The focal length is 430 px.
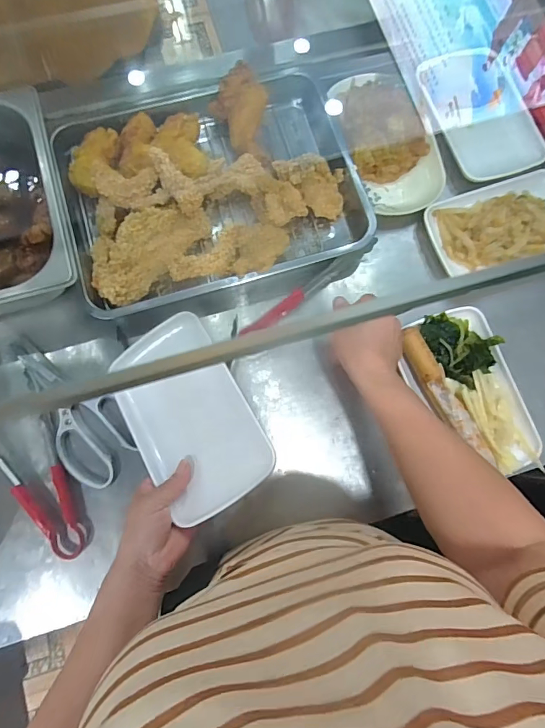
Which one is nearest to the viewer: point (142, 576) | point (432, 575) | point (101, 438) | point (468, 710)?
point (468, 710)

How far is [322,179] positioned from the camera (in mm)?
570

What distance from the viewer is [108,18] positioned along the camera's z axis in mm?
666

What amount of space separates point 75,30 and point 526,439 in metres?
0.843

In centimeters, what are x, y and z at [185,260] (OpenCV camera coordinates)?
(-10.7, -12.7, 53.0)

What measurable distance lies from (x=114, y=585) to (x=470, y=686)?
13.14 inches

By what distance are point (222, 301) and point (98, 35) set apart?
0.485 meters

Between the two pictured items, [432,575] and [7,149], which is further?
[7,149]

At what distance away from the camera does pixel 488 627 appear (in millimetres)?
205

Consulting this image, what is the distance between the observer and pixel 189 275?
531mm

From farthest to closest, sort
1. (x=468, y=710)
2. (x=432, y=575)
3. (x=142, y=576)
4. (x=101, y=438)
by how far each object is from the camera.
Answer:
(x=101, y=438), (x=142, y=576), (x=432, y=575), (x=468, y=710)

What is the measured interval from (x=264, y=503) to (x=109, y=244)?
37.5 centimetres

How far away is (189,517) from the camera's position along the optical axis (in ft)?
1.449

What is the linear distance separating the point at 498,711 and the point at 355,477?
0.376 meters

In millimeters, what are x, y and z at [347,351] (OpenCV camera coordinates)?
(79, -13, 457)

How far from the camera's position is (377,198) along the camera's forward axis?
0.613 meters

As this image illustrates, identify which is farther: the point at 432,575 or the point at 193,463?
the point at 193,463

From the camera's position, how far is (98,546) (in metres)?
0.520

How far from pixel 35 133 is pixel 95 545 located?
0.498 m

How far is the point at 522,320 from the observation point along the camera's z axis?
1.934 ft

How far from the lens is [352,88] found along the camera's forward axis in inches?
25.31

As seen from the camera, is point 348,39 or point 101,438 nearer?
point 101,438

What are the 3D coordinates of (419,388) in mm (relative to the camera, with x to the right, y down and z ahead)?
(185, 31, 542)
